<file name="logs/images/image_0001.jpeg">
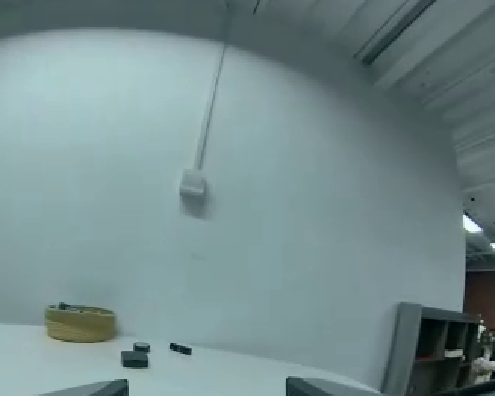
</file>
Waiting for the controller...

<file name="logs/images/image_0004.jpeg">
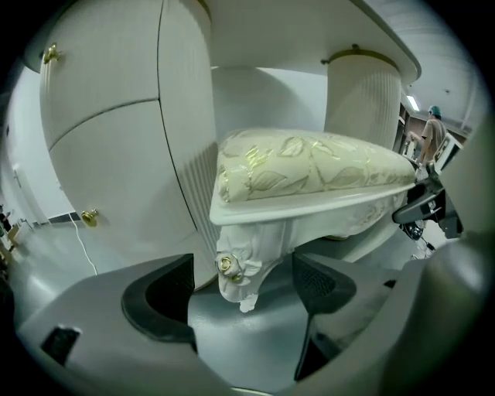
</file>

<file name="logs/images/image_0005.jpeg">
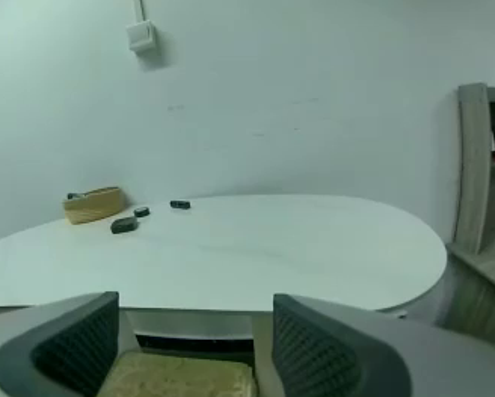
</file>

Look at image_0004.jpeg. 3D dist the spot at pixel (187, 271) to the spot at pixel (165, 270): 21mm
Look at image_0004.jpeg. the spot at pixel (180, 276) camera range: 61mm
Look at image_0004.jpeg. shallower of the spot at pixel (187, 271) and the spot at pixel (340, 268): the spot at pixel (340, 268)
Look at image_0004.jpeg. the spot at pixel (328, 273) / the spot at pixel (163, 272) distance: 85mm
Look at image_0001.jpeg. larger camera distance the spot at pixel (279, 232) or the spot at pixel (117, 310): the spot at pixel (279, 232)
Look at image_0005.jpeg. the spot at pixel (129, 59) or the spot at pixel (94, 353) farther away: the spot at pixel (129, 59)
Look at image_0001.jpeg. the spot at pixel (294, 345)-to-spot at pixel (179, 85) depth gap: 238mm
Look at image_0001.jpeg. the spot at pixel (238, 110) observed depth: 1062mm
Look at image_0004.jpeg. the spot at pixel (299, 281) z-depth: 69mm
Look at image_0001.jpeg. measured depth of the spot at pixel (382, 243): 1098mm
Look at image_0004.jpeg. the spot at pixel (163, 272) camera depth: 49mm
